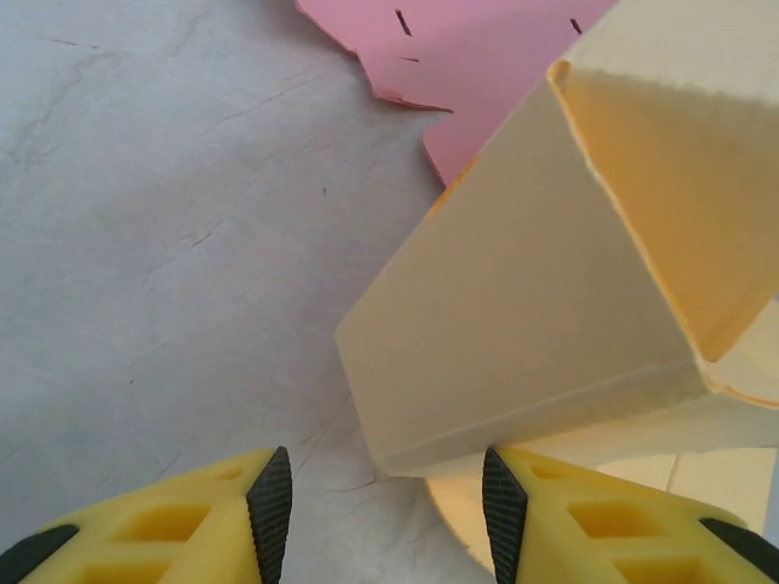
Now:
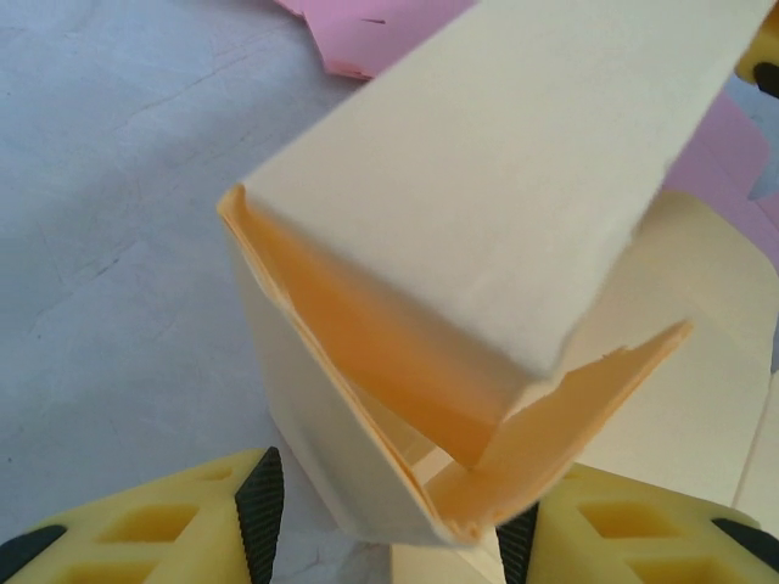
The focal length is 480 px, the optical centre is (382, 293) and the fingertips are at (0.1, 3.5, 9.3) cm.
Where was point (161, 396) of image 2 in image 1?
[247, 341]
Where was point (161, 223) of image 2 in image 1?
[243, 207]
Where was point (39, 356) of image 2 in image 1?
[151, 304]
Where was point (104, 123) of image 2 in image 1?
[196, 128]
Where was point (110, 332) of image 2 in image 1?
[205, 290]
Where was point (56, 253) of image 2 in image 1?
[162, 226]
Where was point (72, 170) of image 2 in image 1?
[172, 163]
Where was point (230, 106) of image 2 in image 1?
[295, 120]
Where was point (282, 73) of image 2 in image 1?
[336, 97]
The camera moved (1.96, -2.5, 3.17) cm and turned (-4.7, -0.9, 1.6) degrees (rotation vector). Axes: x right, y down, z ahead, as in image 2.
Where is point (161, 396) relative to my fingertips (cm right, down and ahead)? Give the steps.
Match in image 1: (247, 341)
Lens distortion: small
Corrected for the turn = (247, 341) rotated by (4.7, 0.9, -1.6) degrees = (257, 305)
Shift in x = 257 - 161 = 96 px
Pixels from centre = 257 - 382 = -125 px
Depth = (focal length * move right - pixels from centre * move ahead) / shift = (480 * 1.96 - (-125) * 3.17) / 96 = (940.8 - (-396.25)) / 96 = 1337.05 / 96 = 13.9 cm
Right of the camera = (x - centre x) * depth / focal length = (161 - 382) * 13.9 / 480 = -6.4 cm
Down from the camera = (y - centre y) * depth / focal length = (396 - 293) * 13.9 / 480 = 3.0 cm
From the fingertips = (right, down, depth) - fingertips = (-6.4, 3.0, 13.9) - (0.1, 3.5, 9.3) = (-6.5, -0.5, 4.6) cm
Between the fingers? no
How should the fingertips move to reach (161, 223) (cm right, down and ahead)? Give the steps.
Match in image 1: (243, 207)
Lens distortion: small
Corrected for the turn = (243, 207) rotated by (4.7, 0.9, -1.6) degrees = (246, 170)
Shift in x = 246 - 161 = 85 px
Pixels from centre = 246 - 382 = -136 px
Depth = (focal length * move right - pixels from centre * move ahead) / shift = (480 * 1.96 - (-136) * 3.17) / 85 = (940.8 - (-431.12)) / 85 = 1371.92 / 85 = 16.1 cm
Right of the camera = (x - centre x) * depth / focal length = (161 - 382) * 16.1 / 480 = -7.4 cm
Down from the camera = (y - centre y) * depth / focal length = (223 - 293) * 16.1 / 480 = -2.3 cm
From the fingertips = (right, down, depth) - fingertips = (-7.4, -2.3, 16.1) - (0.1, 3.5, 9.3) = (-7.5, -5.8, 6.8) cm
Between the fingers? no
